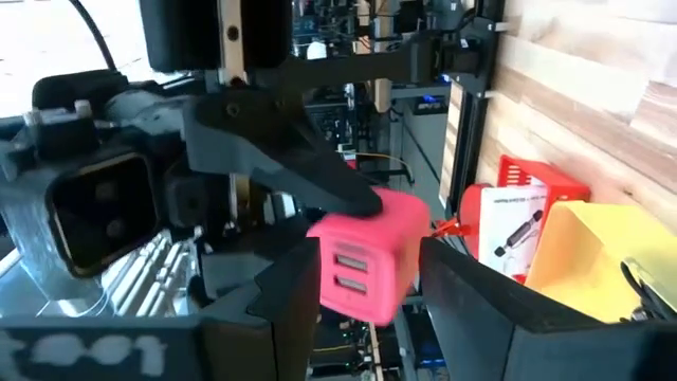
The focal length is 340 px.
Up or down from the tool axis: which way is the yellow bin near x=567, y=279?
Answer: Down.
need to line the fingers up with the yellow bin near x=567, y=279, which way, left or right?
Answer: Right.
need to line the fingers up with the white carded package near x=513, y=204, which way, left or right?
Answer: Right.
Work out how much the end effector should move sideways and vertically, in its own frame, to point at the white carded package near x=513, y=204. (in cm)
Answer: Right 19.8 centimeters; down 9.8 centimeters.
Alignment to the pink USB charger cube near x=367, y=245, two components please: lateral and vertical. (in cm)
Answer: Left 0.2 centimeters; up 0.4 centimeters.
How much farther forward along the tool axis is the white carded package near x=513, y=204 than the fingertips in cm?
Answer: 28.8 centimeters.
